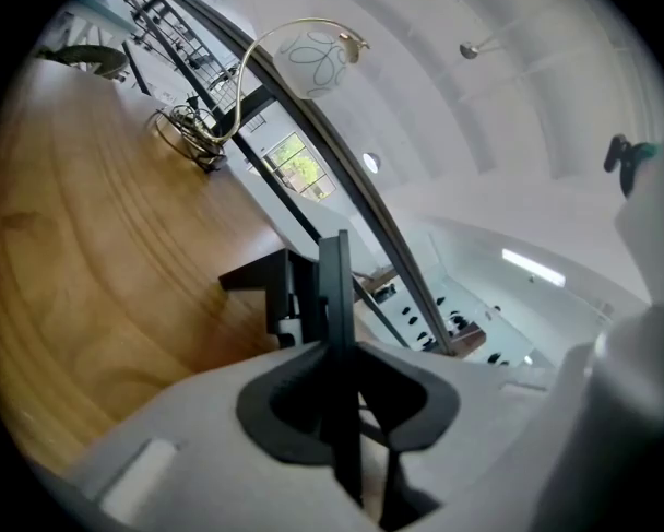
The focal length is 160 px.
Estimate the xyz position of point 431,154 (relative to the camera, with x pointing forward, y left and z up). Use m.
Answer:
(3.213, -2.454, 2.758)

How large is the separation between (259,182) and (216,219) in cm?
170.0

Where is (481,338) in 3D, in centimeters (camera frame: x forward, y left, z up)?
(98.0, -118.0, -58.5)

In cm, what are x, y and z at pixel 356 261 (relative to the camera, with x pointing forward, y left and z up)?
(255.2, -38.4, 6.8)

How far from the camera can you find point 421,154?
3.49 metres

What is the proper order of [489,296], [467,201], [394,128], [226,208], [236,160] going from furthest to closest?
[236,160], [394,128], [489,296], [467,201], [226,208]

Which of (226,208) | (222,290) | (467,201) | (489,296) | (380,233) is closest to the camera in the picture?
(222,290)

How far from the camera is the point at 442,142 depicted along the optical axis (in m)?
2.70

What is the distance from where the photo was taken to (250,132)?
5032 millimetres

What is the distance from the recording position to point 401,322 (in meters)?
4.25

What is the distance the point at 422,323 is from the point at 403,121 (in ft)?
17.01

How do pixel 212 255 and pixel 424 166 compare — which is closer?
pixel 212 255

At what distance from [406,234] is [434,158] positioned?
2.11m

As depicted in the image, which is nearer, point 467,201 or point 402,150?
point 467,201

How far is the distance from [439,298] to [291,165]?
6.86 meters

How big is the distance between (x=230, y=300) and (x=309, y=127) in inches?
20.03

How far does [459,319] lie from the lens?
3061mm

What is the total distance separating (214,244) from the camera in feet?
0.60

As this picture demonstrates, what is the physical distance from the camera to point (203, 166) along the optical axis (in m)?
0.23

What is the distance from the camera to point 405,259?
0.58m

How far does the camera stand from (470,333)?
1035mm

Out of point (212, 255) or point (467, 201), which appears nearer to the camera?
point (212, 255)

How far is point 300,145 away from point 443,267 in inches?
258.79
